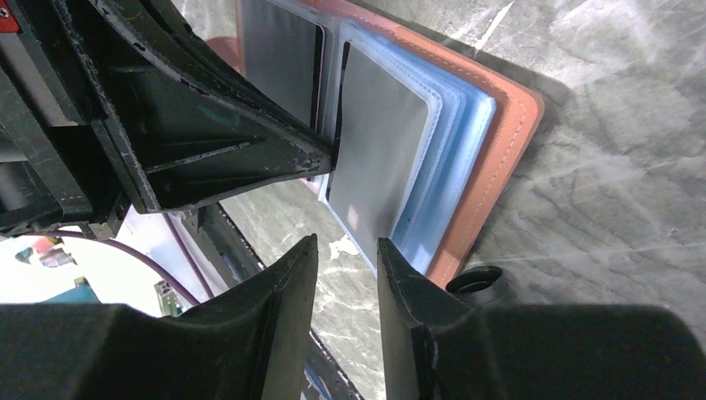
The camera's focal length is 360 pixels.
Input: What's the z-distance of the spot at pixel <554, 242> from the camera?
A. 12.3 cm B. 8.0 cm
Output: A. 12.3 cm
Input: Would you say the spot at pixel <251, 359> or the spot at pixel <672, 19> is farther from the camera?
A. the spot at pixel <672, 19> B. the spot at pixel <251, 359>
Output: A. the spot at pixel <672, 19>
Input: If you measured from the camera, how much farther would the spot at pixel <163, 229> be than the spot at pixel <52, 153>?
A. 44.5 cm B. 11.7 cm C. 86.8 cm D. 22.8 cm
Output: A. 44.5 cm
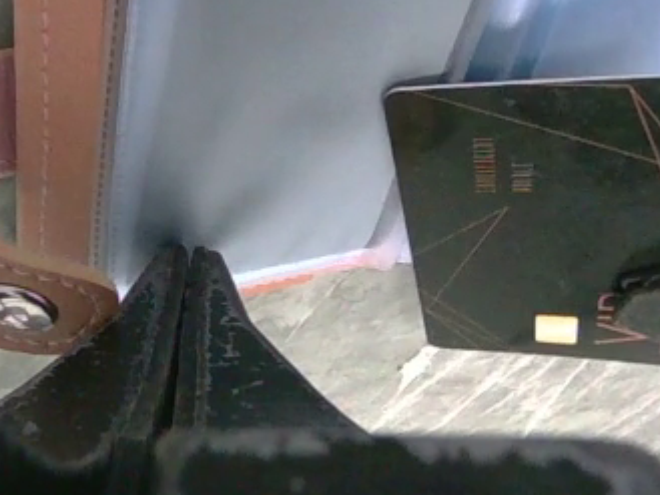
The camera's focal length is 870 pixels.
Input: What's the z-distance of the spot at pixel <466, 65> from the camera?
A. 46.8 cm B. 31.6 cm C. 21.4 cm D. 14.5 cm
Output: D. 14.5 cm
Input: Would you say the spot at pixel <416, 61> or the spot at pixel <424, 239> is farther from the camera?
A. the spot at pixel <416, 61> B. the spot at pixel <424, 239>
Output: B. the spot at pixel <424, 239>
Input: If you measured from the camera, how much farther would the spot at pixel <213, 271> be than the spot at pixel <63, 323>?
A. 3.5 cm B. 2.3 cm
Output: B. 2.3 cm
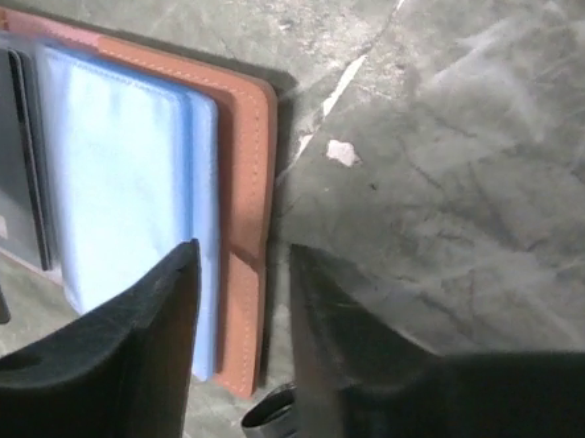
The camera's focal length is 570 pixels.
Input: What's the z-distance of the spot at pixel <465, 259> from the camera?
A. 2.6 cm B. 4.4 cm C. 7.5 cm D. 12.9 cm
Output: D. 12.9 cm
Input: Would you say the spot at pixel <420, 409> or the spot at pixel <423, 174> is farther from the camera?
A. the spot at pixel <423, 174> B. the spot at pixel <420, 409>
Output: A. the spot at pixel <423, 174>
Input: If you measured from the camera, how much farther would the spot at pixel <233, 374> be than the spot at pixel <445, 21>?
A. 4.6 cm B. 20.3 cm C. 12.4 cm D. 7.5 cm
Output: D. 7.5 cm
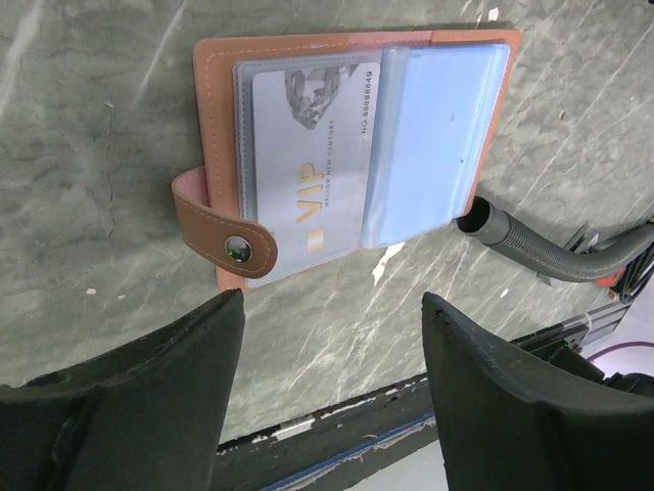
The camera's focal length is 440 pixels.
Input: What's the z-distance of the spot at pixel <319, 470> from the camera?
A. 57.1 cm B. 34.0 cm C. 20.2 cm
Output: B. 34.0 cm
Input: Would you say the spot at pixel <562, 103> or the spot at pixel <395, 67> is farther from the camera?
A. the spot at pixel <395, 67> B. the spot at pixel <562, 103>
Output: B. the spot at pixel <562, 103>
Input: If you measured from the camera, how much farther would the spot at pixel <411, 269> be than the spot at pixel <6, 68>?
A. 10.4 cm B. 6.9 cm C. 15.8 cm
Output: C. 15.8 cm
